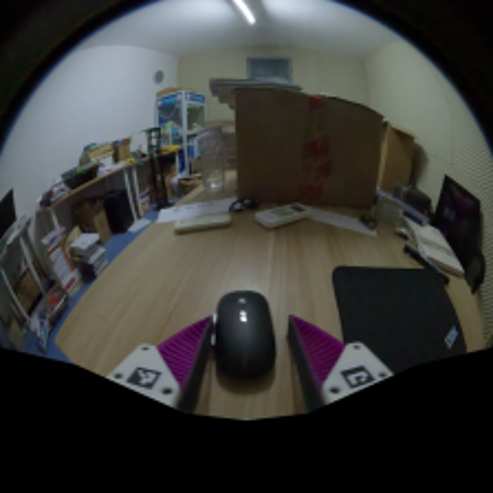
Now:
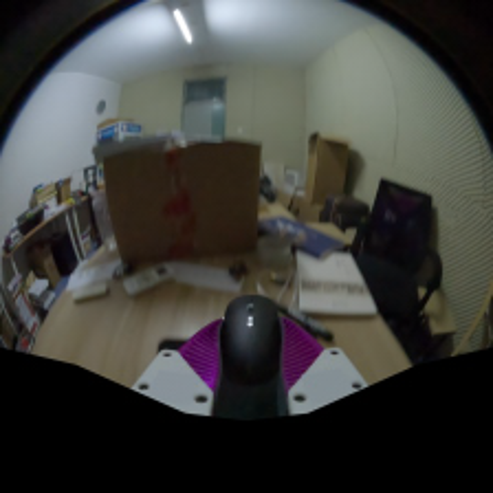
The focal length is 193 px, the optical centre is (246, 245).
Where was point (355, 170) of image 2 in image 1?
[419, 164]
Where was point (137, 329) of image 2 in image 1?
[293, 259]
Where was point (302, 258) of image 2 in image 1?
[411, 222]
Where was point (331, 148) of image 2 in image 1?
[399, 138]
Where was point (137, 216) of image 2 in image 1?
[272, 150]
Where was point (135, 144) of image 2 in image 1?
[269, 84]
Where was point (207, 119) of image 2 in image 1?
hidden
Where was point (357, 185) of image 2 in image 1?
[421, 179]
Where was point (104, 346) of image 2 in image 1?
[249, 280]
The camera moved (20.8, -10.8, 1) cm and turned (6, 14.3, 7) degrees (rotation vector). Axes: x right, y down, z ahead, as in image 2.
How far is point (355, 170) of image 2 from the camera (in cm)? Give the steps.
Same point in image 1: (419, 164)
Lens distortion: too large to triangulate
Depth by eye ≈ 183.8 cm
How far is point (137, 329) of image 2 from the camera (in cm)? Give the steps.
Same point in image 1: (293, 259)
Lens distortion: too large to triangulate
Depth by eye ≈ 29.5 cm
